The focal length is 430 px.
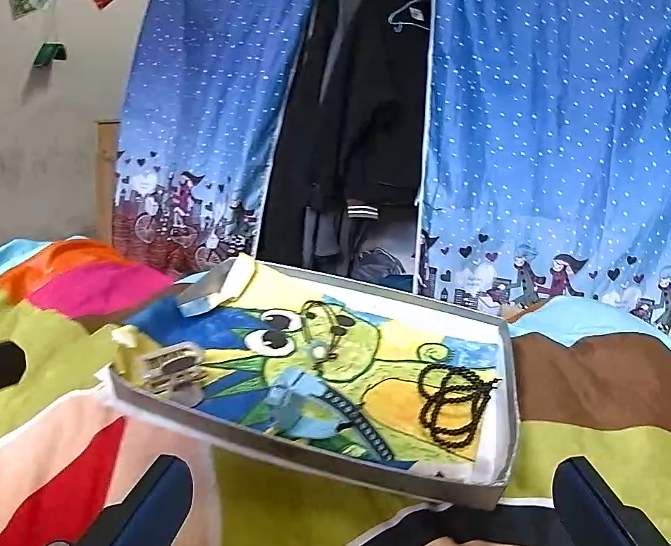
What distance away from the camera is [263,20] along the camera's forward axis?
3.281ft

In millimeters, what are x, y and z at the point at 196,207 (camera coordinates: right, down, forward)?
(-419, -204, 1253)

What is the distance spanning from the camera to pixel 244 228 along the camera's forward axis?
1.19 meters

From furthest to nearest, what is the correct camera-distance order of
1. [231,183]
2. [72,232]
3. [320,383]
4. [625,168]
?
1. [72,232]
2. [231,183]
3. [625,168]
4. [320,383]

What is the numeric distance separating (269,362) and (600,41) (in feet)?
3.12

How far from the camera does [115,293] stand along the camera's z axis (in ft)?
2.06

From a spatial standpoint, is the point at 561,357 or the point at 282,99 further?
the point at 282,99

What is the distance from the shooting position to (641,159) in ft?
2.38

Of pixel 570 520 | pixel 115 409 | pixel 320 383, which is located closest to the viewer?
pixel 570 520

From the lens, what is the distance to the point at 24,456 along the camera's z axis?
0.987 feet

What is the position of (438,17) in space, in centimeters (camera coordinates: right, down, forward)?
(21.5, -59.0, 84.6)

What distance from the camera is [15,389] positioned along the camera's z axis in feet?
1.22

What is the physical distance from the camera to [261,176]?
1.14 meters

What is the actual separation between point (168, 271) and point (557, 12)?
1343mm

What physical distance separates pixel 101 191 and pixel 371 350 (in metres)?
1.66

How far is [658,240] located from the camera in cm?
74.1

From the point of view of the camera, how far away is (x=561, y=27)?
30.27 inches

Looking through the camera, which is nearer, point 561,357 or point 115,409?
point 115,409

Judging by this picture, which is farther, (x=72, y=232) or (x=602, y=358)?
(x=72, y=232)

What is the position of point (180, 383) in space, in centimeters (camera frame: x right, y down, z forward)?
(-13.6, 9.2, 35.2)

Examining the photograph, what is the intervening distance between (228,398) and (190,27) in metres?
1.20

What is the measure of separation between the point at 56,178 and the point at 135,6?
1158 mm

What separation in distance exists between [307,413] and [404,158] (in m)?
0.88
